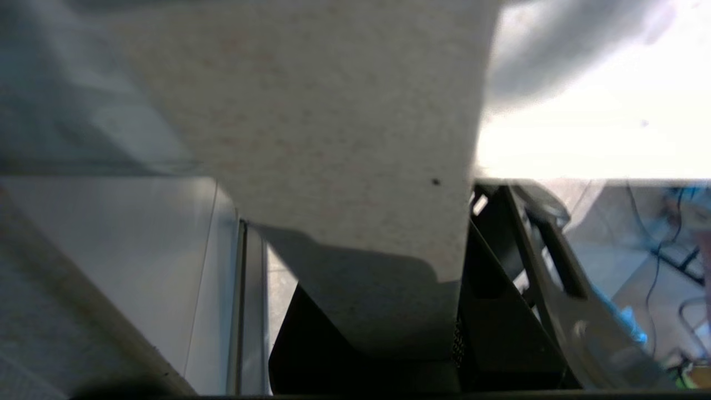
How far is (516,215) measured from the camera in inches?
21.12

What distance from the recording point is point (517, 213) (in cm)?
53.9
